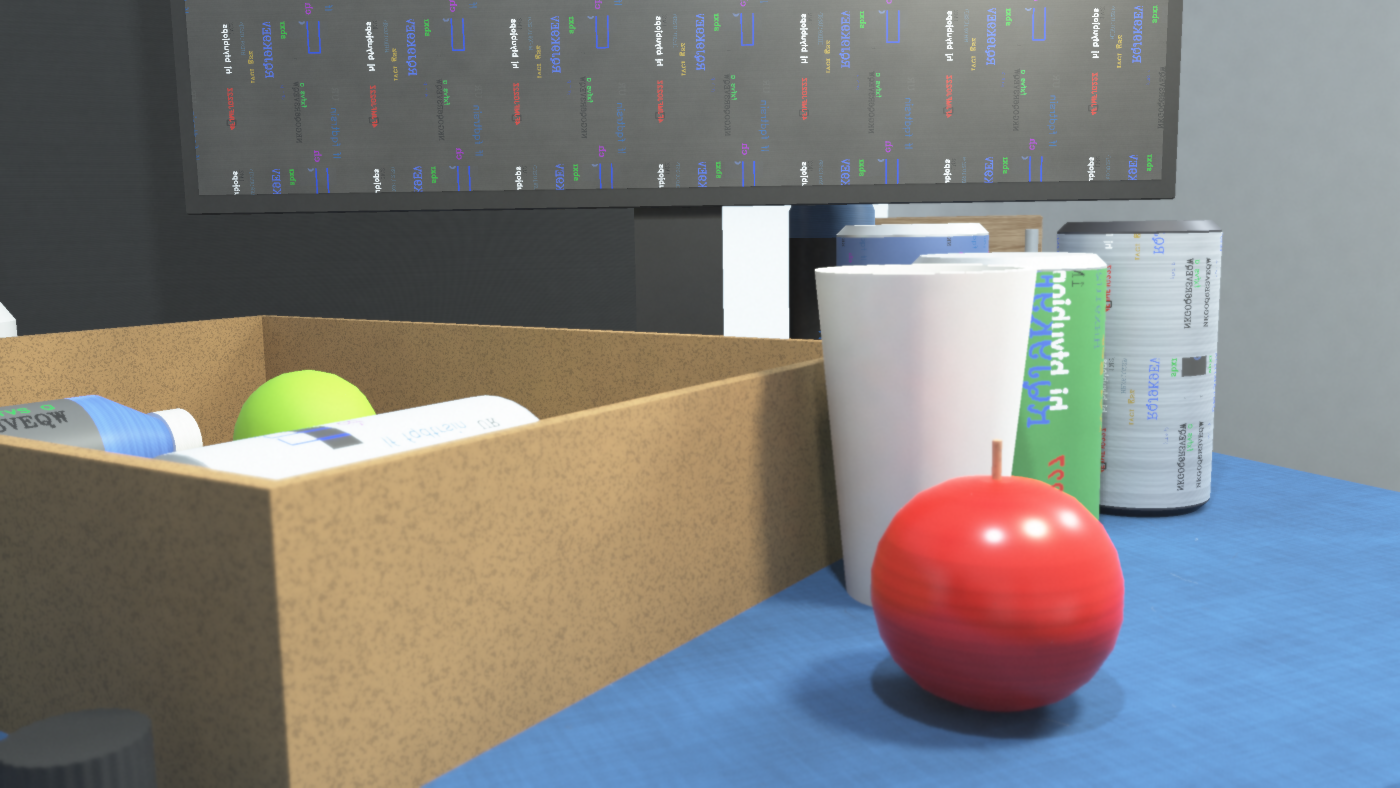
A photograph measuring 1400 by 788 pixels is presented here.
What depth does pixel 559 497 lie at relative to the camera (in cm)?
30.1

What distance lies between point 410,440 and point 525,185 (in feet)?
1.362

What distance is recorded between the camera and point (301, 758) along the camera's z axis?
23.8 cm

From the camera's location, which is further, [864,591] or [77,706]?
[864,591]

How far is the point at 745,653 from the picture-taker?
346 millimetres

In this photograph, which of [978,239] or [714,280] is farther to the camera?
[714,280]

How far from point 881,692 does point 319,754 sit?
14.6 centimetres

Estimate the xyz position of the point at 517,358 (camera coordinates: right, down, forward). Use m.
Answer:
(-0.089, -0.017, 0.581)

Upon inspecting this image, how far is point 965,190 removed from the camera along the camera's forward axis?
2.379 feet

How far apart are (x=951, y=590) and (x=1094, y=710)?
5.7 centimetres

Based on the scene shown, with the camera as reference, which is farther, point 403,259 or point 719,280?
point 403,259

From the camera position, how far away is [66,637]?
27.6cm

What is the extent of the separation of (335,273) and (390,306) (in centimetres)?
5.8

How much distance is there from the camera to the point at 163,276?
3.438 ft

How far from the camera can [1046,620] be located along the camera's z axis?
0.275 m

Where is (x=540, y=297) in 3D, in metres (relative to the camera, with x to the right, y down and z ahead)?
(-0.159, -0.096, 1.184)

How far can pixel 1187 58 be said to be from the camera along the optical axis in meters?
4.195

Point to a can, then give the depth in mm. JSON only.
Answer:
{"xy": [1156, 360], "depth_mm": 481}
